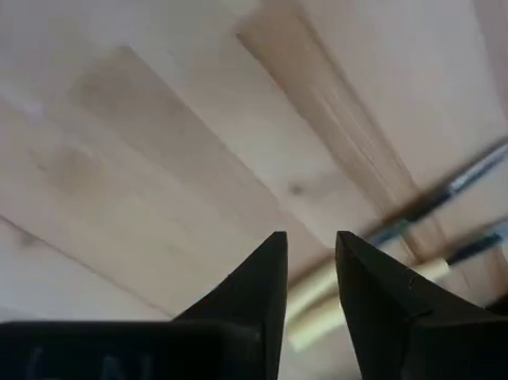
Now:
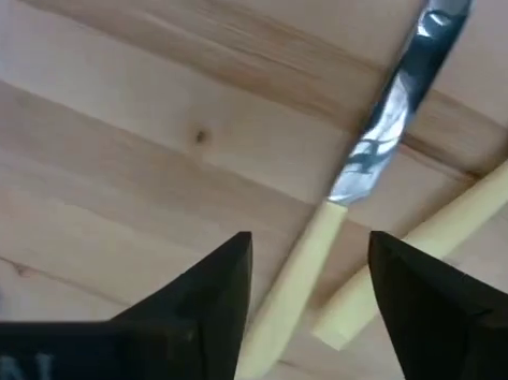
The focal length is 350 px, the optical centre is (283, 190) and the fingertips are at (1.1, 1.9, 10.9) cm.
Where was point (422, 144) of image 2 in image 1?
[410, 239]
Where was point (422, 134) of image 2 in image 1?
[415, 235]
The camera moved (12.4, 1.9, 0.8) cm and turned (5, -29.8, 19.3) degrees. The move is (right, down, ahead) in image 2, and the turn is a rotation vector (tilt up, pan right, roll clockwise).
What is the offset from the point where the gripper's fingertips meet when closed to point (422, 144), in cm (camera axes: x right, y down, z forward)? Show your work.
Same point in image 1: (410, 239)
Lens distortion: small
Without the rotation = (410, 239) rotated by (-5, 29.8, -19.3) degrees = (720, 193)
Disparity in x = 720 − 422 = 298 px
Pixels from centre = 720 − 283 = 437 px
Depth = (focal length × move right − pixels from centre × move ahead) ÷ disparity = (350 × 12.4 − 437 × 0.8) ÷ 298 = (4340 − 349.6) ÷ 298 = 3990.4 ÷ 298 = 13.4 cm
Right of the camera = (x − centre x) × depth ÷ focal length = (422 − 283) × 13.4 ÷ 350 = 5.3 cm
Down from the camera = (y − centre y) × depth ÷ focal length = (144 − 190) × 13.4 ÷ 350 = -1.8 cm
Offset = (right, down, depth) − fingertips = (5.3, -1.8, 13.4) − (1.1, 1.9, 10.9) = (4.2, -3.7, 2.5) cm
Is that point where the fingertips would close? no
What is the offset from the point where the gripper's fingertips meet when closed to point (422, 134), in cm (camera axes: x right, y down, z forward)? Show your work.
Same point in image 1: (415, 235)
Lens distortion: small
Without the rotation = (415, 235) rotated by (-5, 29.8, -19.3) degrees = (728, 185)
Disparity in x = 728 − 422 = 306 px
Pixels from centre = 728 − 283 = 445 px
Depth = (focal length × move right − pixels from centre × move ahead) ÷ disparity = (350 × 12.4 − 445 × 0.8) ÷ 306 = (4340 − 356) ÷ 306 = 3984 ÷ 306 = 13.0 cm
Right of the camera = (x − centre x) × depth ÷ focal length = (422 − 283) × 13.0 ÷ 350 = 5.2 cm
Down from the camera = (y − centre y) × depth ÷ focal length = (134 − 190) × 13.0 ÷ 350 = -2.1 cm
Offset = (right, down, depth) − fingertips = (5.2, -2.1, 13.0) − (1.1, 1.9, 10.9) = (4.1, -4.0, 2.1) cm
Is that point where the fingertips would close? no
